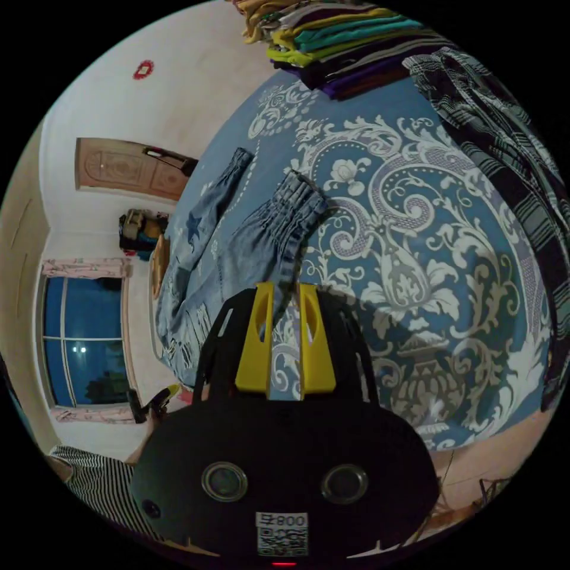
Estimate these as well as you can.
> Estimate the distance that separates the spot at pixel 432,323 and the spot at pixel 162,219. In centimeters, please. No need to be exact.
391 centimeters.
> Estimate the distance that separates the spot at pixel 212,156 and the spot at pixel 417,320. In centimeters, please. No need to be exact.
83 centimeters.
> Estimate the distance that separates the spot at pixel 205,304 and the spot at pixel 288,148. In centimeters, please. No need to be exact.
45 centimeters.
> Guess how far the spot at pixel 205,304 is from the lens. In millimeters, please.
462 millimeters.
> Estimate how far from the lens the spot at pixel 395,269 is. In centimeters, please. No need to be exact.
14 centimeters.
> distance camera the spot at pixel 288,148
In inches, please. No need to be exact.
10 inches.
